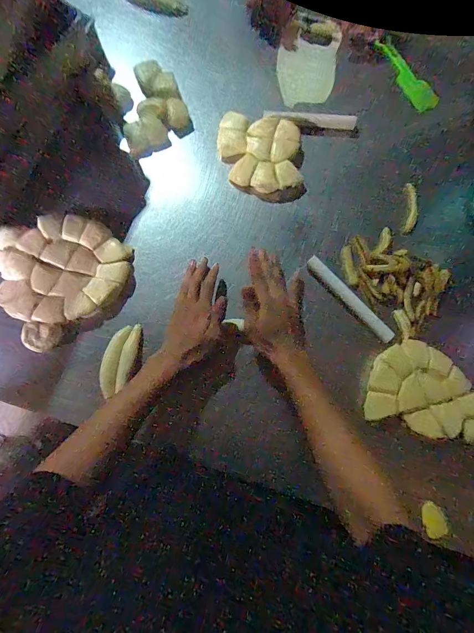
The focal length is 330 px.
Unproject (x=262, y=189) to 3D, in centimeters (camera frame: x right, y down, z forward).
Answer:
(4.5, -22.3, 58.1)

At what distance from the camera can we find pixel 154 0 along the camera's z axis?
0.647 metres

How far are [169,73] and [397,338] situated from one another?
0.624 m

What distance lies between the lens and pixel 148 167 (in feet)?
1.936

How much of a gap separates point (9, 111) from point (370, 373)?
0.672m

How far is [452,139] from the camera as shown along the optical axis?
58.4 centimetres

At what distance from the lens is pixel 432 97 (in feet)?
2.004

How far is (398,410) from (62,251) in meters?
0.584

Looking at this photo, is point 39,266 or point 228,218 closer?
point 39,266

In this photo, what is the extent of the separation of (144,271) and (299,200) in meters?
0.302

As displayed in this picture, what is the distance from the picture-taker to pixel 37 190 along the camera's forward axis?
0.541 meters

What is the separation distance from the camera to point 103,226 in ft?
1.788

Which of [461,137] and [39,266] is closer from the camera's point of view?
[39,266]

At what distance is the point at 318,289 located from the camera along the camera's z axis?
55.5 cm

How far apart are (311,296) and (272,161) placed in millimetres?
248

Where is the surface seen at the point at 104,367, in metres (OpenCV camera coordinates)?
(-0.203, 0.078, 0.504)

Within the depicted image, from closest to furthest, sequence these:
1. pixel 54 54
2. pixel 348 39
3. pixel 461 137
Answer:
pixel 54 54 → pixel 461 137 → pixel 348 39

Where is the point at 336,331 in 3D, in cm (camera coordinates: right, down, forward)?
(16.3, 2.4, 53.7)

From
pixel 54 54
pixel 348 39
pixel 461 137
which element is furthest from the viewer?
pixel 348 39

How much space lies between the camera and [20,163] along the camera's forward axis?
0.519m

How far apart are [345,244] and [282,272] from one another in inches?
5.13

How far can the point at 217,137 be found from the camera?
596mm
